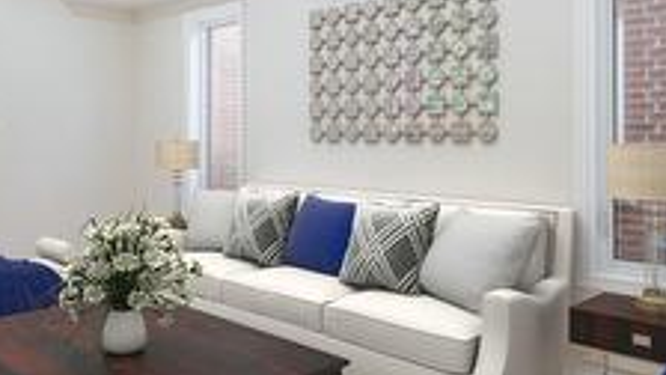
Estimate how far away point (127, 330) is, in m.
2.670
